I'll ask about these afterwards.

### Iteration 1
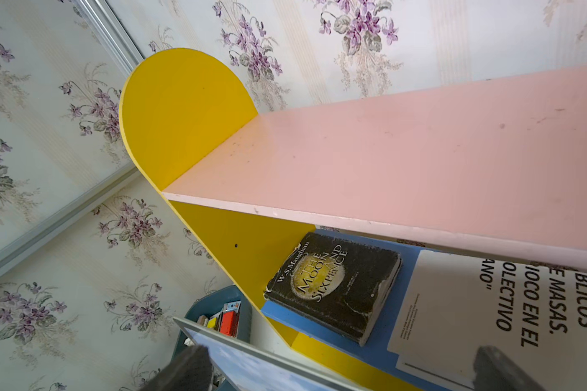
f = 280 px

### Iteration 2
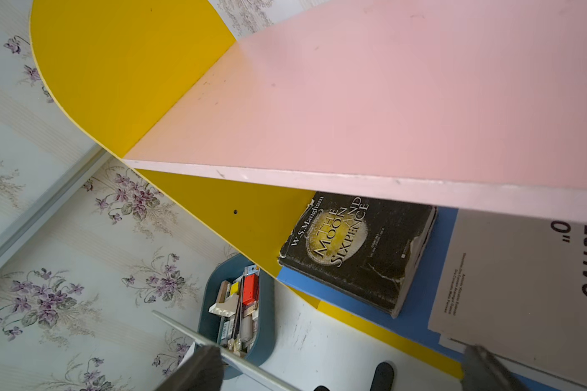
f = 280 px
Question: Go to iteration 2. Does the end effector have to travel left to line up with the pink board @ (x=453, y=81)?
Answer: No

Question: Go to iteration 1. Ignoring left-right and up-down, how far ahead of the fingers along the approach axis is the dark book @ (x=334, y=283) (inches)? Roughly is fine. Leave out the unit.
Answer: 12

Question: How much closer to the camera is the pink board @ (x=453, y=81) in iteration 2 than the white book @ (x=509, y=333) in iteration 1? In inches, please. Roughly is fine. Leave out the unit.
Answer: 8

